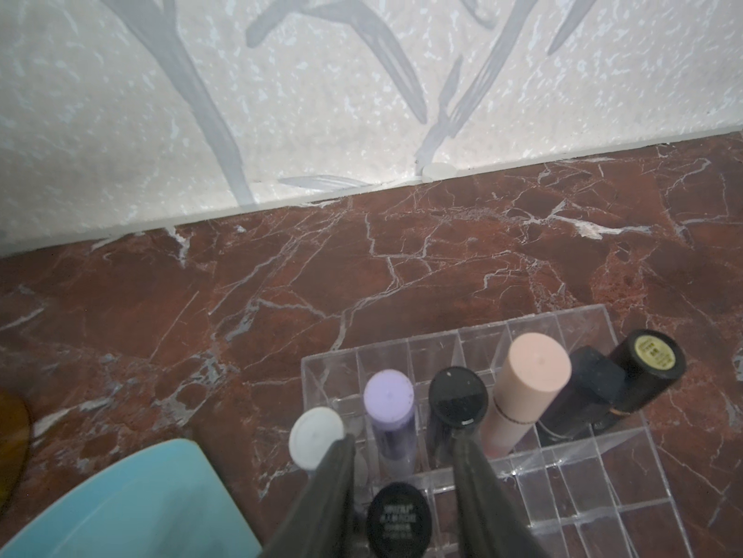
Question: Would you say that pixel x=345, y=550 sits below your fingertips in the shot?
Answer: Yes.

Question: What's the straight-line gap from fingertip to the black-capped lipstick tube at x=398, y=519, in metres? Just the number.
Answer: 0.019

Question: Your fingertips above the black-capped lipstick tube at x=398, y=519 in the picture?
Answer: Yes.

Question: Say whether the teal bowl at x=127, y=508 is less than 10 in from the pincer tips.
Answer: Yes.

